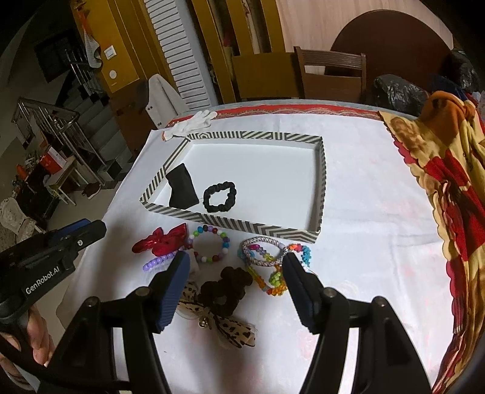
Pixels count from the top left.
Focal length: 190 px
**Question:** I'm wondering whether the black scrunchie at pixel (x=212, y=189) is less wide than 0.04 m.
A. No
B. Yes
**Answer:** A

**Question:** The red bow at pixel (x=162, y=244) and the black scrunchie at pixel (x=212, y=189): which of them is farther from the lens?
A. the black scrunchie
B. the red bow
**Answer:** A

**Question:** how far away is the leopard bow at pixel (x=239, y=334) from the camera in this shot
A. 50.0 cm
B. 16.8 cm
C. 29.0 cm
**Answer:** B

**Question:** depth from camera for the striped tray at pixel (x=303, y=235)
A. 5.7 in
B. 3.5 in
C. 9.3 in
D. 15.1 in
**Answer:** C

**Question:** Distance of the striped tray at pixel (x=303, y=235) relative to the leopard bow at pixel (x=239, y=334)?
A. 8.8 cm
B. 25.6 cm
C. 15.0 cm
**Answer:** C

